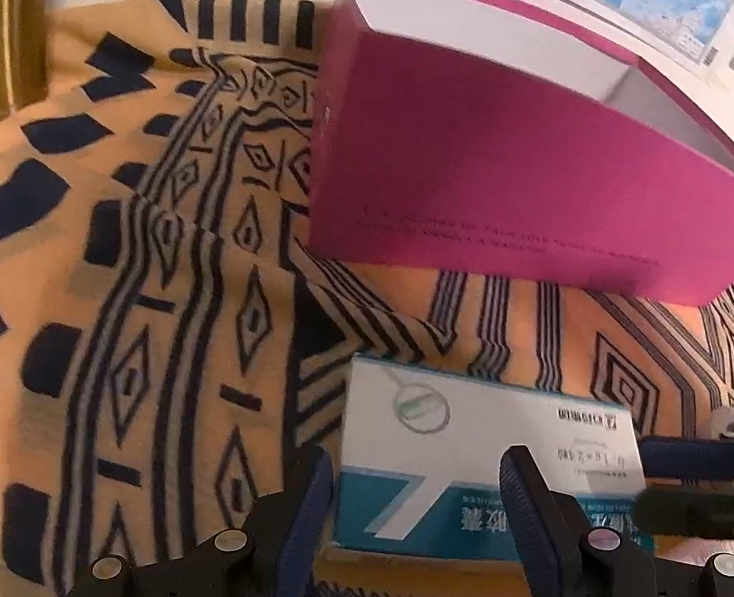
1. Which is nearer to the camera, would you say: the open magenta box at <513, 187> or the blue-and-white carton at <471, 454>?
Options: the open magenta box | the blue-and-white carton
the blue-and-white carton
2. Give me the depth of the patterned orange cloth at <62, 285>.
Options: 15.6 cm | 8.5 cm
15.6 cm
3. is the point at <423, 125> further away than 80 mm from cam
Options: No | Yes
Yes
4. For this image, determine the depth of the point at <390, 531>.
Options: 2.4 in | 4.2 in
4.2 in
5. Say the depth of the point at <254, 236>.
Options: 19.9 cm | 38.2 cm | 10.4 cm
19.9 cm
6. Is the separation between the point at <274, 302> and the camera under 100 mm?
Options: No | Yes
No
